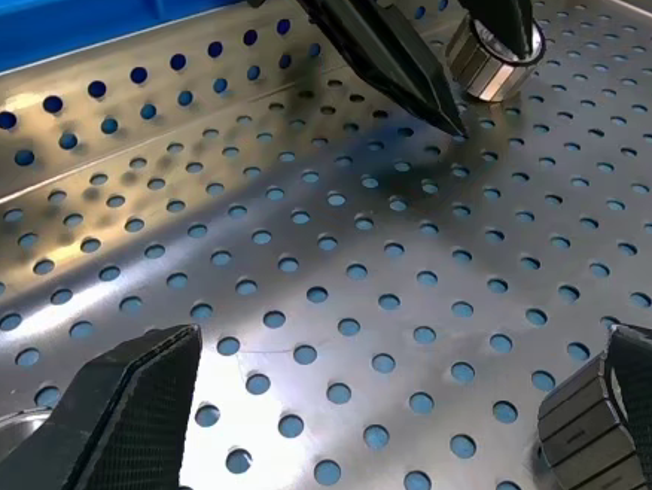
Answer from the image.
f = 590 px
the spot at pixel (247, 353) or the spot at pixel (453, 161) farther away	spot at pixel (453, 161)
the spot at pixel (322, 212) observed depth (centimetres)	19.8
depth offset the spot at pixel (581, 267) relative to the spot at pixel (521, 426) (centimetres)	3.8
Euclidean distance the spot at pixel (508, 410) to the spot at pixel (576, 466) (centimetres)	2.9
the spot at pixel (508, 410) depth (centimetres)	14.7
